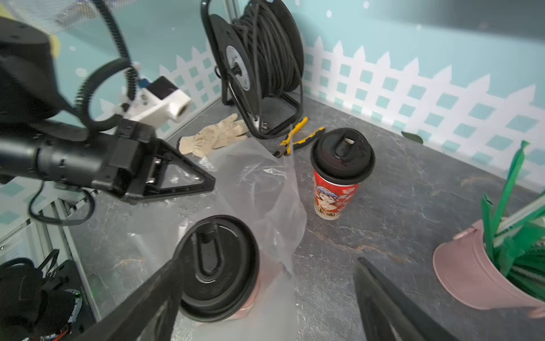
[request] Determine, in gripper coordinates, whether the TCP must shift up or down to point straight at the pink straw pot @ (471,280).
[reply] down
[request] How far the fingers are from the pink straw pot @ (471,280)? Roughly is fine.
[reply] 34 centimeters
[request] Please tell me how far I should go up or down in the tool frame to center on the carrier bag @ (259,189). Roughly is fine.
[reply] 17 centimeters down
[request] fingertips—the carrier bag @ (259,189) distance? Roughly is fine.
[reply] 37 centimeters
